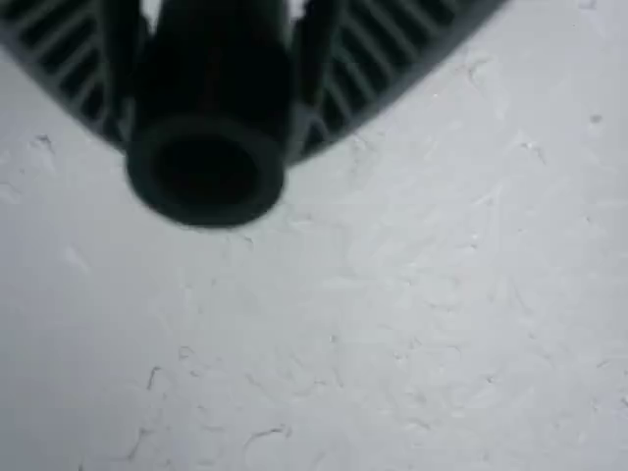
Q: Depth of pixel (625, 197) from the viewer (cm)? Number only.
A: 19.2
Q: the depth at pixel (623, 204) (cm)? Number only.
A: 19.2
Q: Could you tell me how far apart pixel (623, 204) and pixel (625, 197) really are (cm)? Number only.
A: 0.3
